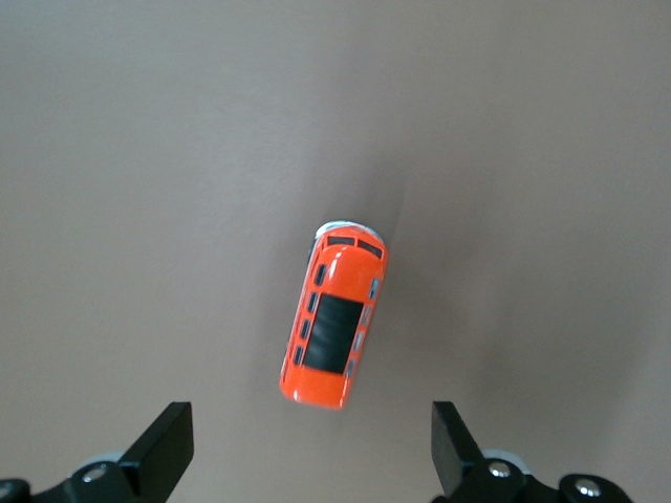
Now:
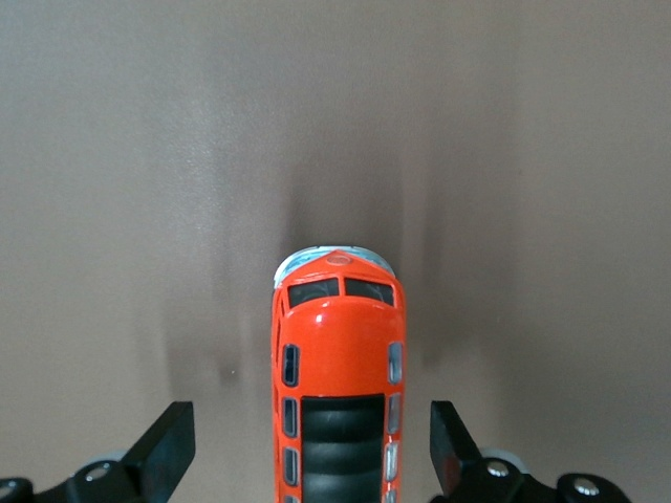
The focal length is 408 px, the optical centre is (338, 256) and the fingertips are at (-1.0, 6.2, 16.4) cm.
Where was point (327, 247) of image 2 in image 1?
[351, 223]
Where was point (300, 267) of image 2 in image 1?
[335, 228]
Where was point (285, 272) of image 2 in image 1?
[326, 230]
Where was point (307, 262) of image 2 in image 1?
[339, 227]
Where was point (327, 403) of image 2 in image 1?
[334, 298]
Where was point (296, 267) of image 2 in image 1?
[332, 228]
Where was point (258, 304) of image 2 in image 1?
[301, 247]
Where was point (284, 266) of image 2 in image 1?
[325, 227]
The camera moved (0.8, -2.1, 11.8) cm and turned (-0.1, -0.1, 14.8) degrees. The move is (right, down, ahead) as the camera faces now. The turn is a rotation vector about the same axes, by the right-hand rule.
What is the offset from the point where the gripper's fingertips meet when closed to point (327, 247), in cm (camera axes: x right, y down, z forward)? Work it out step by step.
Match in image 1: (351, 223)
Lens distortion: small
With the camera's turn undone = (351, 223) rotated by (0.1, 0.1, -14.8) degrees = (343, 220)
Shift in y = 220 - 247 = -27 px
Pixels from centre = 220 - 256 = -36 px
Depth = (focal length · move down - pixels from centre · move ahead) / shift = (408 · (-2.1) - (-36) · 11.8) / (-27) = (-856.8 - (-424.8)) / (-27) = -432 / (-27) = 16.0 cm
Right of the camera = (x - centre x) · depth / focal length = (327 - 338) · 16.0 / 408 = -0.4 cm
Down from the camera = (y - centre y) · depth / focal length = (247 - 256) · 16.0 / 408 = -0.4 cm
Offset = (right, down, depth) - fingertips = (-0.4, -0.4, 16.0) - (-1.0, 6.2, 16.4) = (0.6, -6.6, -0.4) cm
If I closed now, would that point be between the fingertips? no
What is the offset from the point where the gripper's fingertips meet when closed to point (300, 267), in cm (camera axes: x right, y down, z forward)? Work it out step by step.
Match in image 1: (335, 228)
Lens distortion: small
With the camera's turn undone = (335, 228) rotated by (0.1, 0.1, -14.8) degrees = (329, 229)
Shift in y = 229 - 267 = -38 px
Pixels from centre = 229 - 256 = -27 px
Depth = (focal length · move down - pixels from centre · move ahead) / shift = (408 · (-2.1) - (-27) · 11.8) / (-38) = (-856.8 - (-318.6)) / (-38) = -538.2 / (-38) = 14.2 cm
Right of the camera = (x - centre x) · depth / focal length = (300 - 338) · 14.2 / 408 = -1.3 cm
Down from the camera = (y - centre y) · depth / focal length = (267 - 256) · 14.2 / 408 = 0.4 cm
Offset = (right, down, depth) - fingertips = (-1.3, 0.4, 14.2) - (-1.0, 6.2, 16.4) = (-0.3, -5.8, -2.2) cm
If I closed now, would that point be between the fingertips? no
